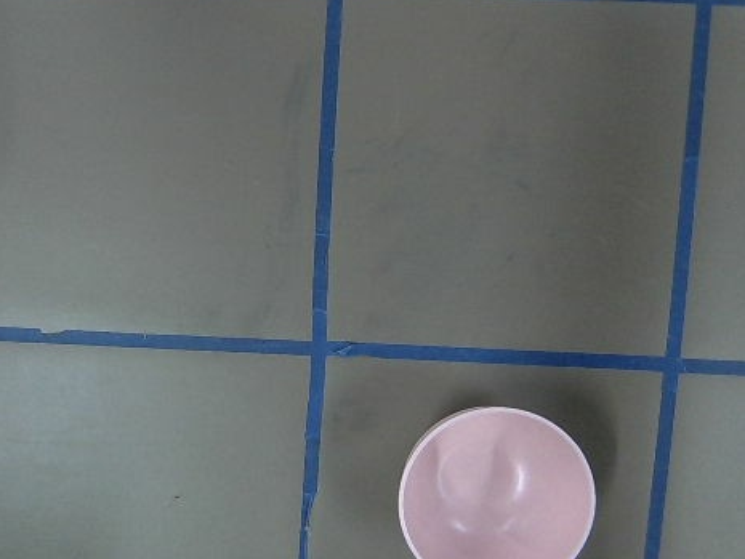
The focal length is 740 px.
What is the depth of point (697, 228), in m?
0.486
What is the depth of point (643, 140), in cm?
48.0
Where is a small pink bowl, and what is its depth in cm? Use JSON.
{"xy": [497, 492], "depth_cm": 50.9}
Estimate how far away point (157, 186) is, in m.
0.494
